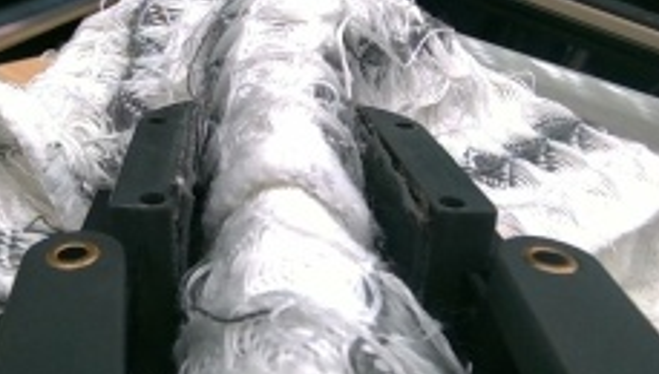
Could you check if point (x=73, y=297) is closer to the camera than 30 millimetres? no
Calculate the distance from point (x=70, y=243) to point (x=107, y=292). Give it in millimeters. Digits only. 10
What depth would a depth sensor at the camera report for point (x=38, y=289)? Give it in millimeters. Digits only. 61
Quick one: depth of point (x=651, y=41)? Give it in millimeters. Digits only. 1257
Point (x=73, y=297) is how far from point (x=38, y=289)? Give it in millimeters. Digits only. 4
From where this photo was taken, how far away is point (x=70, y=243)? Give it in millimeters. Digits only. 69
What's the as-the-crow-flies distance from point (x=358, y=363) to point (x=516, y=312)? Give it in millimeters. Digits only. 17
